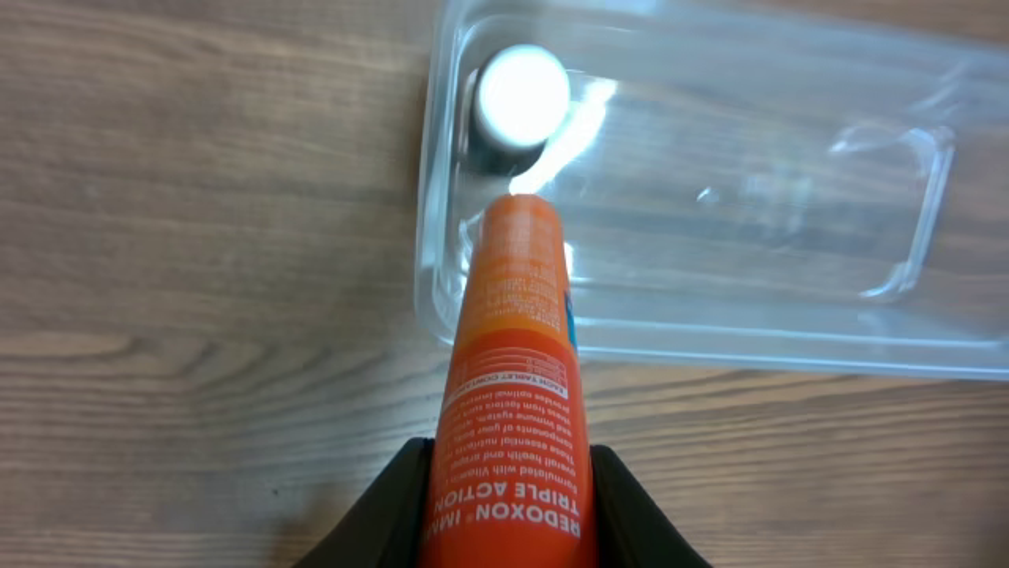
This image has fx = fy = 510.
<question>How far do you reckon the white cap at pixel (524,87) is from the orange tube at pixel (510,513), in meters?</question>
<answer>About 0.135 m</answer>
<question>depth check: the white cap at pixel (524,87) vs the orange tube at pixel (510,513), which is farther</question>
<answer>The white cap</answer>
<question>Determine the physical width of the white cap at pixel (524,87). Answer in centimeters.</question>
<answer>About 3.0 cm</answer>
